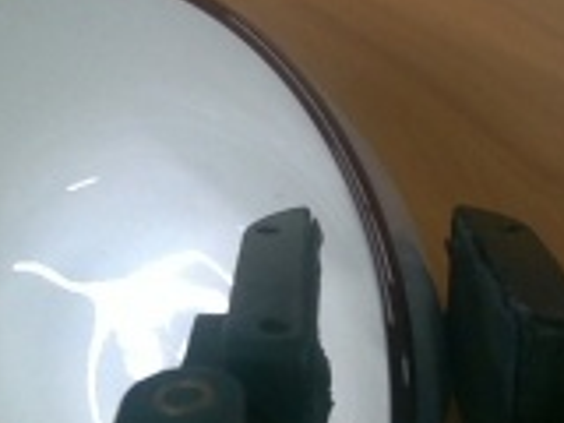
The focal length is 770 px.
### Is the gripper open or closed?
Open, around the dish's rim

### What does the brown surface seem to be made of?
Wood

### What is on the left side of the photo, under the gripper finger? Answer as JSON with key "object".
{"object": "shiny white dish with a dark brown rim"}

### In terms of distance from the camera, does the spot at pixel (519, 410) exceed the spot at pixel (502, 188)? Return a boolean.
false

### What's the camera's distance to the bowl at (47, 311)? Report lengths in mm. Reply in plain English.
Along the camera's viewing axis, the bowl at (47, 311) is 146 mm out.

